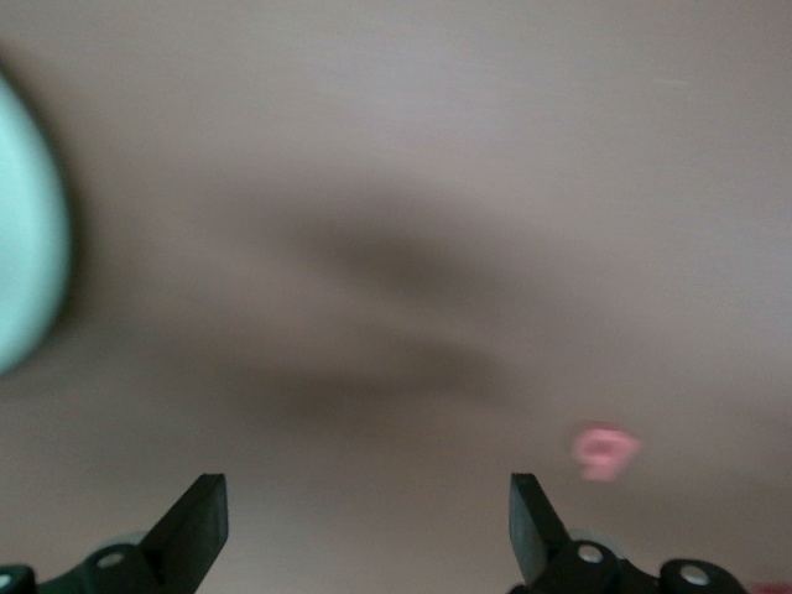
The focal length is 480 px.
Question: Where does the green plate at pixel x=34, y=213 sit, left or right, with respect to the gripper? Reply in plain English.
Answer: Relative to my fingers, the green plate at pixel x=34, y=213 is on my left.

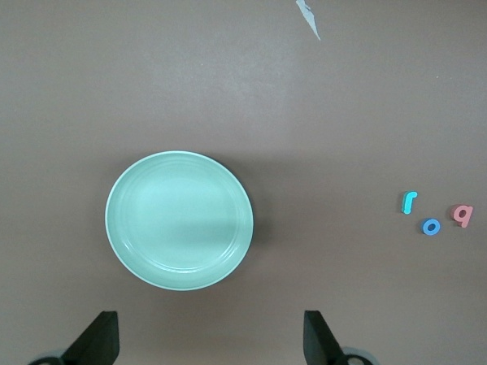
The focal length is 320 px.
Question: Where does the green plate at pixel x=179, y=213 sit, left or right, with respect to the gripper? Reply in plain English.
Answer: Relative to my fingers, the green plate at pixel x=179, y=213 is on my left.

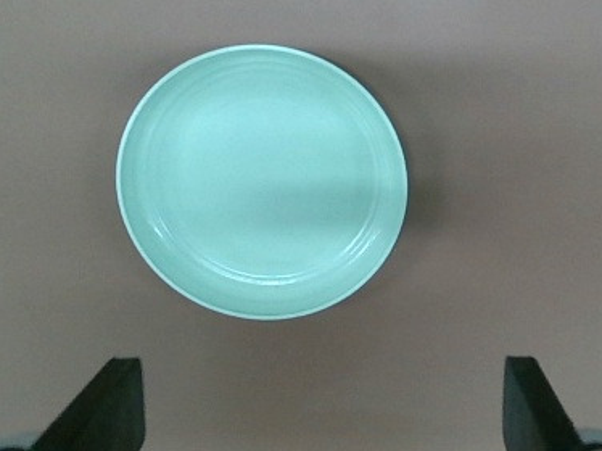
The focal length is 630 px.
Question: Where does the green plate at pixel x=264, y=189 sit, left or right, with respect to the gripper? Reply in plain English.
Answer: Relative to my fingers, the green plate at pixel x=264, y=189 is on my left.

